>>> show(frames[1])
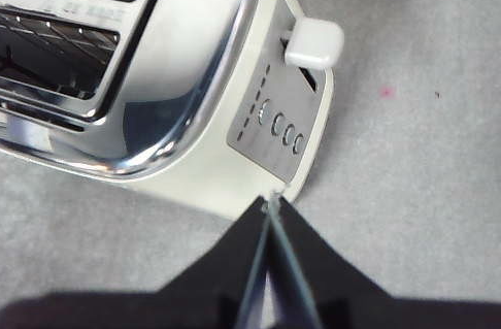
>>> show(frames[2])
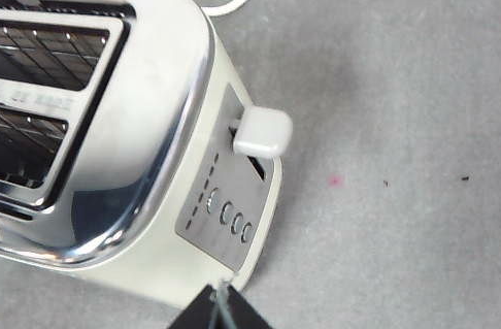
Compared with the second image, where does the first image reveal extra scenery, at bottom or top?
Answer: bottom
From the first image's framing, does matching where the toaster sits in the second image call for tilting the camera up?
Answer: yes
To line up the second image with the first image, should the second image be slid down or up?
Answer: up
